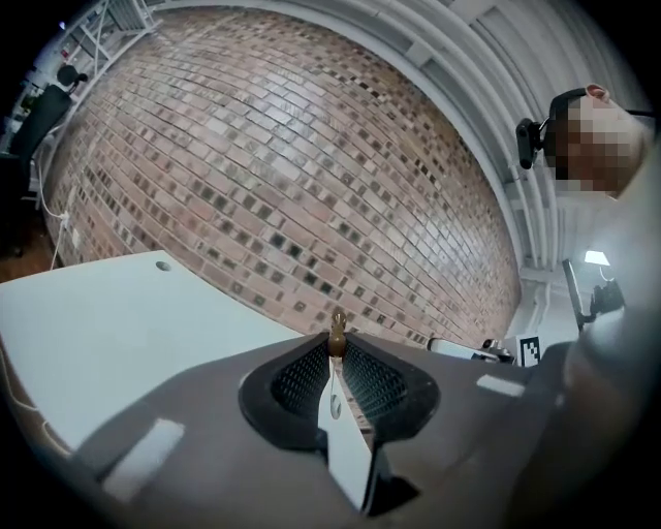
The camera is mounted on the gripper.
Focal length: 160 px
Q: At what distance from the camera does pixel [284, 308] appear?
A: 60.2 cm
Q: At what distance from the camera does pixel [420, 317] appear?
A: 82.3 cm
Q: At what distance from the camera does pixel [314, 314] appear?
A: 64.1 cm
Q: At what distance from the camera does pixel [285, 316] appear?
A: 60.8 cm
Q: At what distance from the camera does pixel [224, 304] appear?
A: 48.1 cm
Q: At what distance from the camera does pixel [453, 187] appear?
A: 77.1 cm
